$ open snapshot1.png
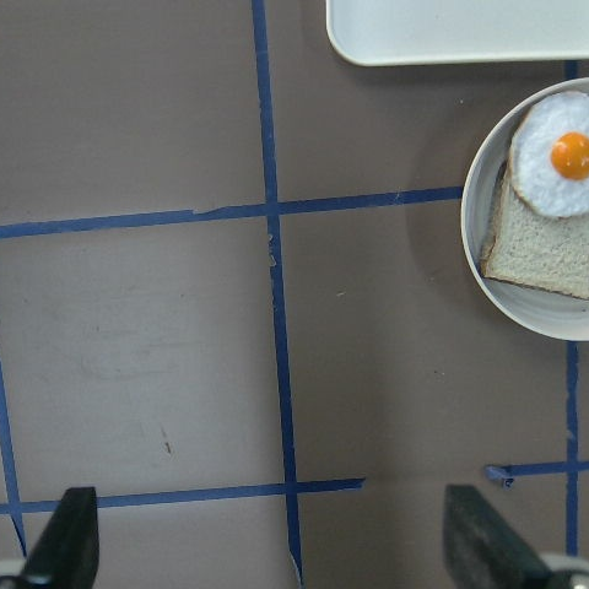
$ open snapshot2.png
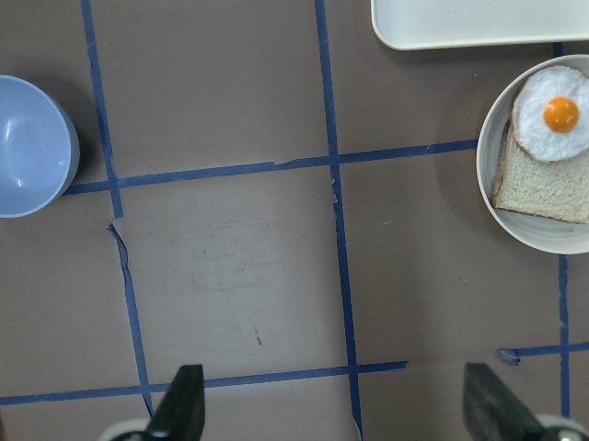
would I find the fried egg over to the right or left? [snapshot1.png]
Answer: right
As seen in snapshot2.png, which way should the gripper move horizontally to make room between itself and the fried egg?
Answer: left
